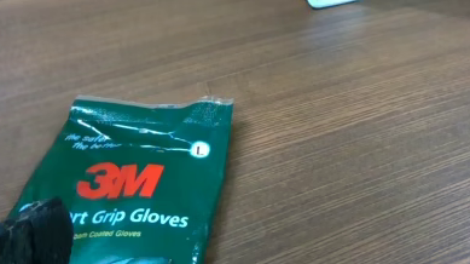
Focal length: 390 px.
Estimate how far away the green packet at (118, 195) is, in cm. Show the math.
Real size ~ 13.6 cm
Opposite edges: (21, 195), (218, 197)
Apparent size = sqrt((218 - 21)**2 + (197 - 195)**2) = 197 px
Distance from the camera = focal length * real size / apparent size = 390 * 13.6 / 197 = 26.9 cm
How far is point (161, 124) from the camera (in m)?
0.31
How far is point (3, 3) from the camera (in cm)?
51.7
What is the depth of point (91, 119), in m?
0.31
